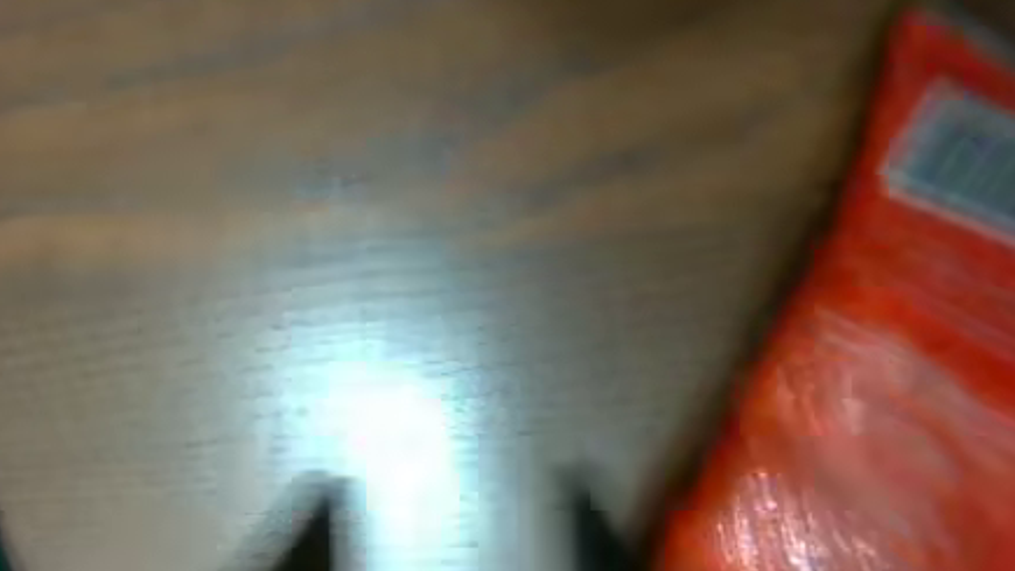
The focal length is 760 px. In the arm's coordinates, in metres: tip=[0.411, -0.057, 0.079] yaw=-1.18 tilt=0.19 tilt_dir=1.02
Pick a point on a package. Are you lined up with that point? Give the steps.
Package: pixel (932, 516)
Where the gripper would land: (479, 302)
Error right in the picture ≈ 0.105 m
Error up in the picture ≈ -0.043 m
Picture right, in the arm's axes = (cos(yaw), sin(yaw)) = (cos(-1.18), sin(-1.18)) = (0.381, -0.925)
Picture up, in the arm's axes = (-sin(yaw), cos(yaw)) = (0.925, 0.381)
Move = error right × picture right + error up × picture up = 0.105 × (0.381, -0.925) + (-0.043) × (0.925, 0.381) = (0.000, -0.114) m
Goal = tip + move = (0.411, -0.057) + (0.000, -0.114) = (0.411, -0.171) m
Distance to move = √(0.000² + (-0.114)²) = 0.114 m
Lined up (within 0.02 m)? 0.114 ≥ 0.02, so no
